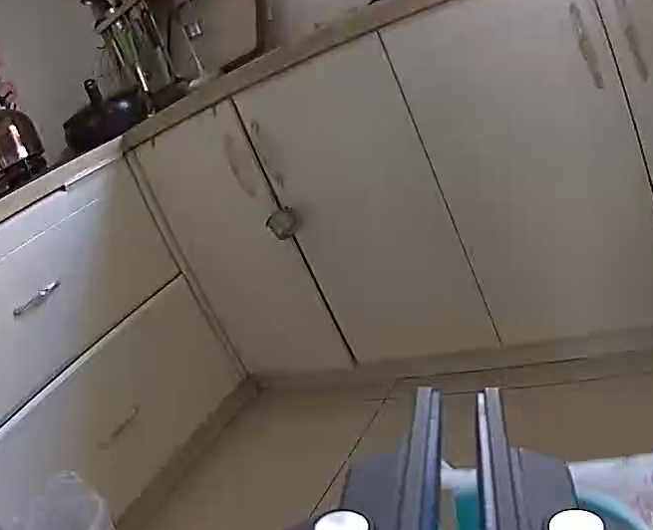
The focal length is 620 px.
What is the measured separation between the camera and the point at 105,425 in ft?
4.186

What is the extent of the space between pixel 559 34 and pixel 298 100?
504 millimetres

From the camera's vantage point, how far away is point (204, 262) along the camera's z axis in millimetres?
1486

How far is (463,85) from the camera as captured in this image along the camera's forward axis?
3.176ft

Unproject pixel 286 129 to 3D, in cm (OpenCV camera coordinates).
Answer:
(-8.3, -26.4, 118.6)

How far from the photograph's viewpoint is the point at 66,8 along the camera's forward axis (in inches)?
73.00

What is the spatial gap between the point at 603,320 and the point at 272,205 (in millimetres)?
707

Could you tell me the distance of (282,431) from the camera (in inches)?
55.79

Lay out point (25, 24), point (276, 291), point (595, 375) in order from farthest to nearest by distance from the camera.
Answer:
point (25, 24)
point (276, 291)
point (595, 375)

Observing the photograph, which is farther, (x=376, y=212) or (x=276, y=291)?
(x=276, y=291)

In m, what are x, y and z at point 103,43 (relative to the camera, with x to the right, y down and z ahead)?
(-0.772, -0.716, 1.861)

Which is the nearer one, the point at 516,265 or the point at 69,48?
the point at 516,265

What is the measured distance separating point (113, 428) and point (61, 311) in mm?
279

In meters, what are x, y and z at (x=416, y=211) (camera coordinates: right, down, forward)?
(0.166, -0.099, 1.130)

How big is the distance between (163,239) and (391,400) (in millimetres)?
681

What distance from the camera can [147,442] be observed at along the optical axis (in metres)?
1.355

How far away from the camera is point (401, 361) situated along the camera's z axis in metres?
1.337

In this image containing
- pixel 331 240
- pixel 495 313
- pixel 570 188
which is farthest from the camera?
pixel 331 240

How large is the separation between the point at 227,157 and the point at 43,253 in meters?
0.456

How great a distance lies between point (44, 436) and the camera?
3.767 ft

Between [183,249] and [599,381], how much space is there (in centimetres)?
100.7

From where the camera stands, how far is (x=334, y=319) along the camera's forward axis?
4.487ft

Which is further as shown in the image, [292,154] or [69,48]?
[69,48]
